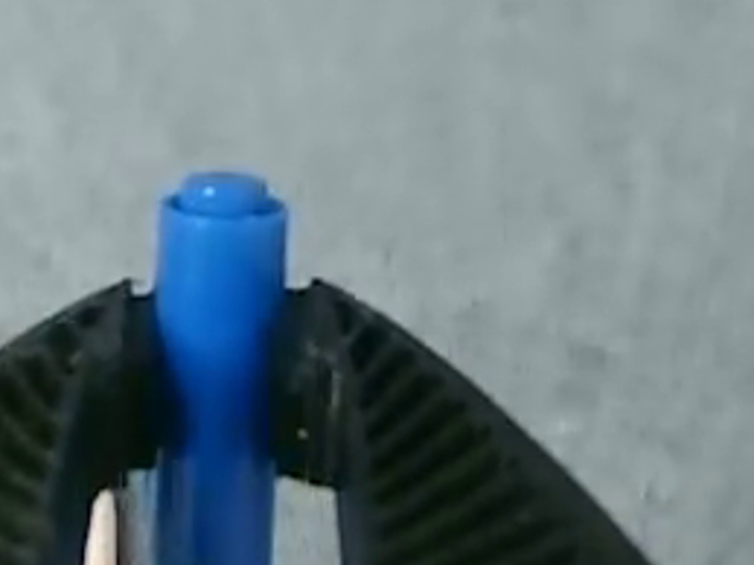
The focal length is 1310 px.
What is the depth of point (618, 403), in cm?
26.9
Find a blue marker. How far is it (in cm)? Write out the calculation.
Position in the image: (222, 222)
Edges: (155, 502), (271, 506)
Size in pixels = √((271 - 155)² + (506 - 502)²) = 116 px
Physical size ≈ 1.2 cm
Distance = focal length · physical size / size in pixels = 1310 · 1.2 / 116 = 13.6 cm
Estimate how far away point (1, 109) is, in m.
0.286
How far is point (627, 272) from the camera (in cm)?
27.4
